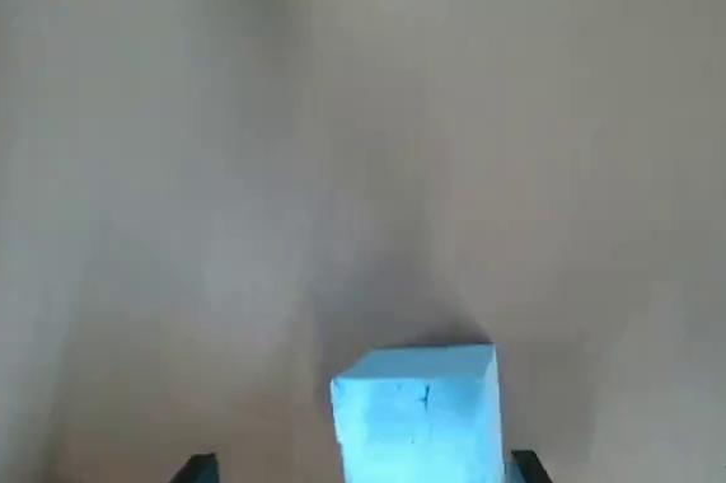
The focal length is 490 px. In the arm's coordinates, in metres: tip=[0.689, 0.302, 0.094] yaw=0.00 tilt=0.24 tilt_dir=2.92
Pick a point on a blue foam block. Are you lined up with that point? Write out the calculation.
Blue foam block: pixel (420, 440)
Spot straight below the gripper: (391, 423)
Gap right in the picture ≈ 0.010 m
Gap up in the picture ≈ -0.006 m
Picture right, in the arm's axes = (cos(yaw), sin(yaw)) = (cos(0.00), sin(0.00)) = (1.000, 0.000)
Picture up, in the arm's axes = (-sin(yaw), cos(yaw)) = (0.000, 1.000)
Move = gap right × picture right + gap up × picture up = 0.010 × (1.000, 0.000) + (-0.006) × (0.000, 1.000) = (0.010, -0.006) m
Target = tip + move = (0.689, 0.302) + (0.010, -0.006) = (0.699, 0.296) m
Length of the move = √(0.010² + (-0.006)²) = 0.012 m
Lined up (within 0.02 m)? 0.012 < 0.02, so yes
